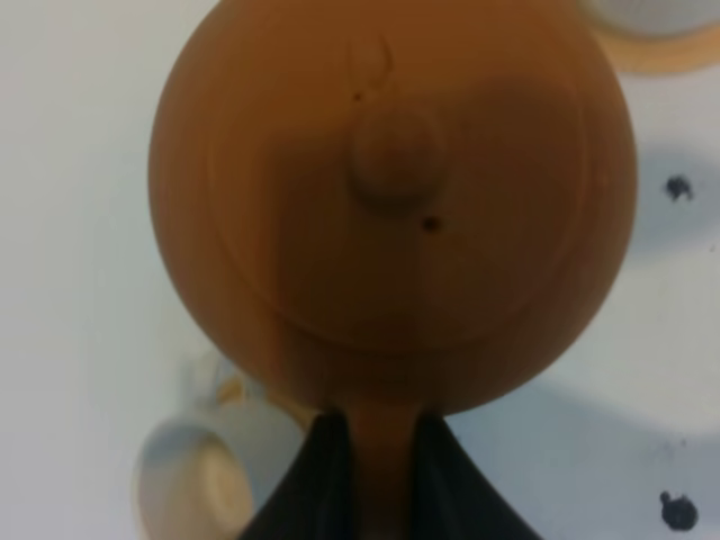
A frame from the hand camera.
Q1. depth check: the surface at (50, 290) beyond the surface at (605, 434)? Return a boolean.
A1. true

Q2. What is the distance between the camera and the surface at (100, 429) (inches)?
A2. about 13.6 inches

Q3. Checking: how far is the surface at (603, 459) from my camera right now (inches)?
A3. about 8.0 inches

